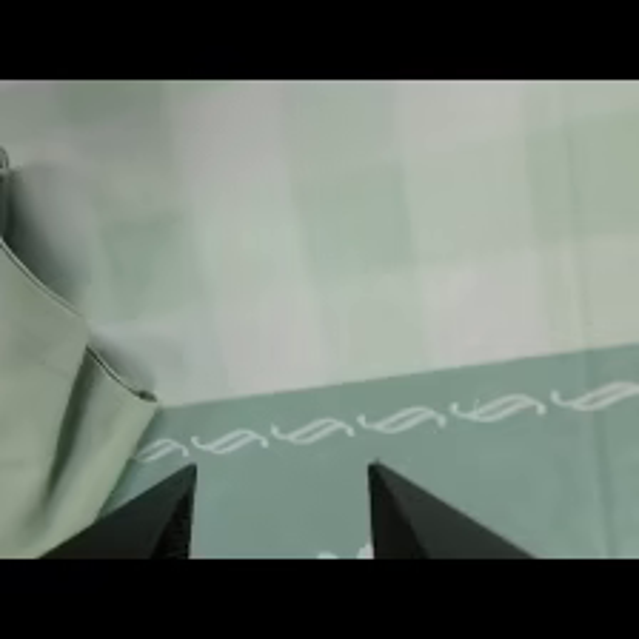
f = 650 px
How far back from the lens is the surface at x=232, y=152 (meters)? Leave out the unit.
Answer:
0.240
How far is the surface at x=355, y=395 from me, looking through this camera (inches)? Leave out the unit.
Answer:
10.0
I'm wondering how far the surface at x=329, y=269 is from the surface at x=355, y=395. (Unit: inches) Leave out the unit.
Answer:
2.0
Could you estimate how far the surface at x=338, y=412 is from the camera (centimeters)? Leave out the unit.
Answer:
25.9
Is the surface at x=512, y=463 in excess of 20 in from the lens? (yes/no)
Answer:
No.
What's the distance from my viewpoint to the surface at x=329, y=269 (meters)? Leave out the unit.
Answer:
0.244
